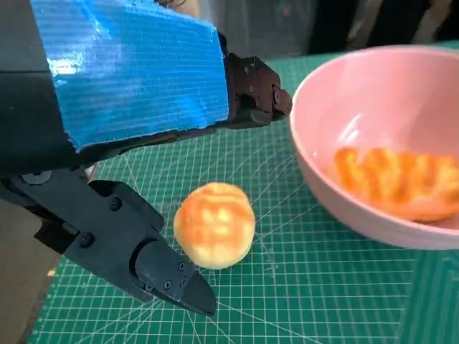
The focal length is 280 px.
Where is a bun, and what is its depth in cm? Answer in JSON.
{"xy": [215, 224], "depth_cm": 23.5}
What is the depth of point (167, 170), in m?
0.335
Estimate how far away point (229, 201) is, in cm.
24.6
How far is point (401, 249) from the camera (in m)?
0.245
